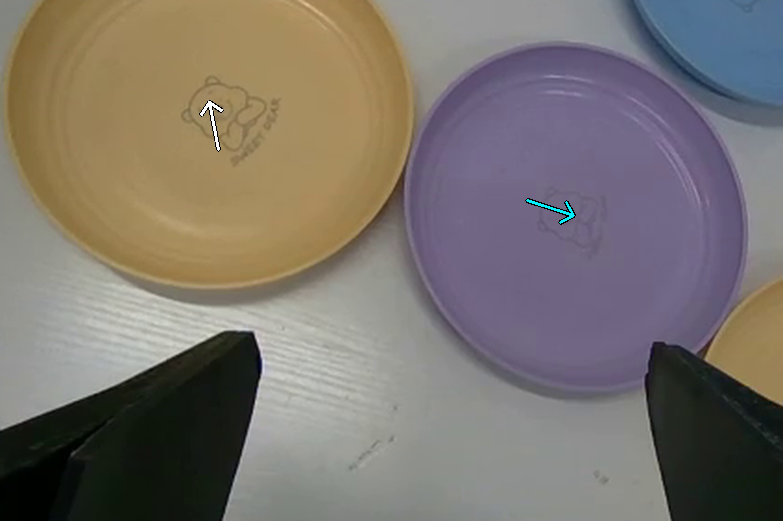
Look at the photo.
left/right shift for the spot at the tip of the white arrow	140 millimetres left.
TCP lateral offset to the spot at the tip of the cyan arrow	60 millimetres right.
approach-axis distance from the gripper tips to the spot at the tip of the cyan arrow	213 millimetres.
